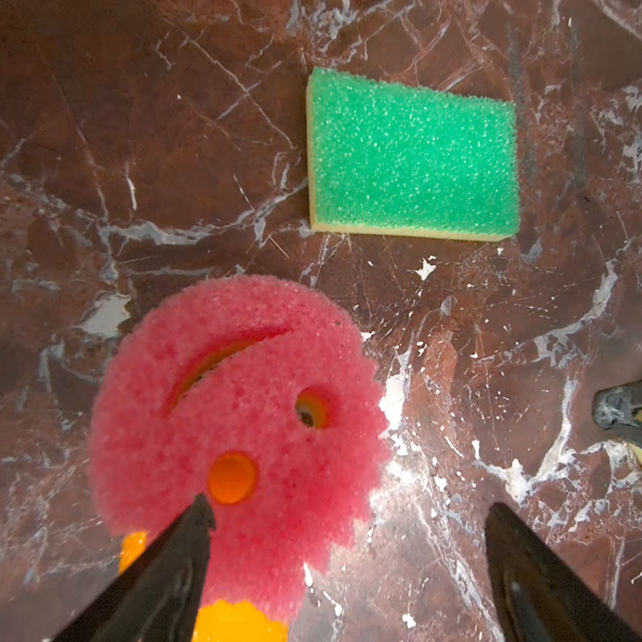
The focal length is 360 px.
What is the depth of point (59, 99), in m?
0.155
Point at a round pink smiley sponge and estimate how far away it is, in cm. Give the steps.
Position in the image: (236, 411)
Edge pixels: (122, 342), (353, 518)
Span in pixels = √((353 - 122)² + (518 - 342)²) = 290 px
Physical span ≈ 9.6 cm
Depth = focal length × physical span / span in pixels = 360 × 9.6 / 290 = 11.9 cm
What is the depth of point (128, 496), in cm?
10.5
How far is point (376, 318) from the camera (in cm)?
19.3
